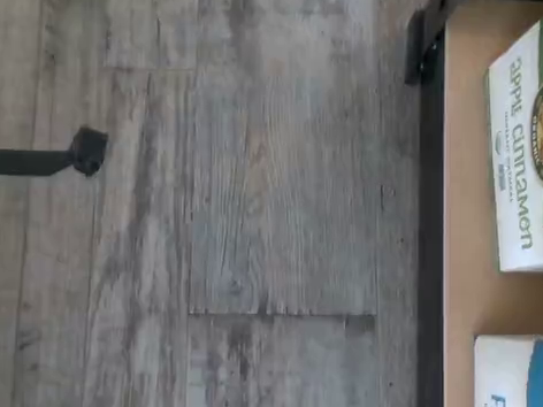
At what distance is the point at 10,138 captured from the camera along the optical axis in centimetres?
50.4

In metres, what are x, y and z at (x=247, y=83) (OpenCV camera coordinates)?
(-0.017, -0.088, 0.512)

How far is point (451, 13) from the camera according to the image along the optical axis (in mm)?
409

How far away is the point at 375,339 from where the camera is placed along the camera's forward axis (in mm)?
481

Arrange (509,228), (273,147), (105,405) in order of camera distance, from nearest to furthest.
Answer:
(509,228) → (105,405) → (273,147)

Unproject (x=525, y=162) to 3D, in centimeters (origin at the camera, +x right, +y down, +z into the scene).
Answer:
(13.2, -2.1, 36.3)

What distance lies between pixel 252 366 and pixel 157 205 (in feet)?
0.43

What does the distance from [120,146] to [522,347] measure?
30.6 centimetres

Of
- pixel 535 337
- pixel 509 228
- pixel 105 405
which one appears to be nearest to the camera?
pixel 535 337

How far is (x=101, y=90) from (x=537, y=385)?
0.35m

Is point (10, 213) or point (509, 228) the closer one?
point (509, 228)

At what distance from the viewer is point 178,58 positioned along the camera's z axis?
515mm

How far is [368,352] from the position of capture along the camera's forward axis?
0.48 metres

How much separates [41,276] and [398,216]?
10.03 inches

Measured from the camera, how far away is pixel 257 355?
0.48m

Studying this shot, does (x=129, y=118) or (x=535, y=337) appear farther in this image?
(x=129, y=118)

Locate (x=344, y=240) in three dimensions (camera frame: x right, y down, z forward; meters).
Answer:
(0.052, 0.027, 0.493)

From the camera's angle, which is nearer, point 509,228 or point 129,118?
point 509,228

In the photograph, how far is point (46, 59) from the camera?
1.688ft

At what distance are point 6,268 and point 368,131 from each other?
275 millimetres

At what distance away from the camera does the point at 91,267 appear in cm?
48.7

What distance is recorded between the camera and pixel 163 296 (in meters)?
0.48

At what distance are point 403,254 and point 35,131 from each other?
0.28 meters
